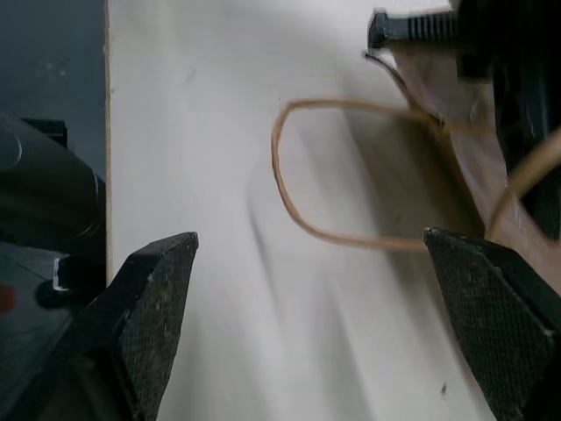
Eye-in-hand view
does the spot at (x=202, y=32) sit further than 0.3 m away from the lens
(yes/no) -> no
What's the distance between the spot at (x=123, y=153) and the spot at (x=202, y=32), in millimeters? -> 103 mm
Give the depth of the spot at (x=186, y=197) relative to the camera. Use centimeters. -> 16.7 cm
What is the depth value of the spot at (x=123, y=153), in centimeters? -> 16.7 cm
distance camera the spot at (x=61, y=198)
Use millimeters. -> 308 mm
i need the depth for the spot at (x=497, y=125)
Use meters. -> 0.122 m
